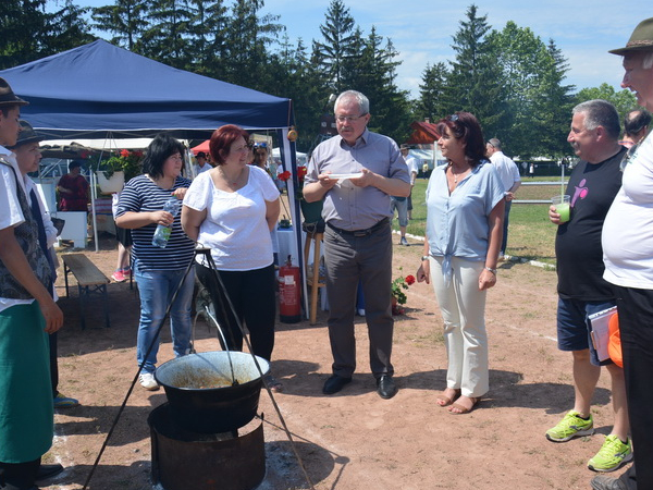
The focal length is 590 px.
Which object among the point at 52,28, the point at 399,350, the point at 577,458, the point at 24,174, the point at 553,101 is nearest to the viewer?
the point at 577,458

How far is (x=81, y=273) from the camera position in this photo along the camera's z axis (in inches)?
283

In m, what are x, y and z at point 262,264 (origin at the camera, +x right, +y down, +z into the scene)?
(-0.45, 0.14, 4.27)

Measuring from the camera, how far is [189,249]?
467 centimetres

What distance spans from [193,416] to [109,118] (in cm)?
432

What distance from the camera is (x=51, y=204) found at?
1434 centimetres

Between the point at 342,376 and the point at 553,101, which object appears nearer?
the point at 342,376

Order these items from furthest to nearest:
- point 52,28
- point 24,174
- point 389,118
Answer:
point 389,118 → point 52,28 → point 24,174

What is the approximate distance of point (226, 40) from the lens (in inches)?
1742

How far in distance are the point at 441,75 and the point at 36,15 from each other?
50.5m

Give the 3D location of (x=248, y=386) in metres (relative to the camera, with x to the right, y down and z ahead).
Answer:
(-0.38, 0.70, 2.96)

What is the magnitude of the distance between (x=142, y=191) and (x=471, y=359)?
9.07 ft

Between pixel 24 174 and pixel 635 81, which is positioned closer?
pixel 635 81

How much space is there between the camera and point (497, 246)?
386 centimetres

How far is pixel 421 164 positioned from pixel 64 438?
170 ft

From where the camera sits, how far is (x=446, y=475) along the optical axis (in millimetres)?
3296

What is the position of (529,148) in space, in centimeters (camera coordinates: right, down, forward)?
(2226, -1056, 6442)

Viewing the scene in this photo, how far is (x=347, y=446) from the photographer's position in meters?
3.69

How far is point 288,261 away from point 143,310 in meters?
2.42

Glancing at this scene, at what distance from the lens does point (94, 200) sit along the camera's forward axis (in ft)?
42.2

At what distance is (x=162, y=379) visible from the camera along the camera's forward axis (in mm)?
3151

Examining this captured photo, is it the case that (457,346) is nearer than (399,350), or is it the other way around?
(457,346)

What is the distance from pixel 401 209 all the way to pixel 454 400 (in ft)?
25.0
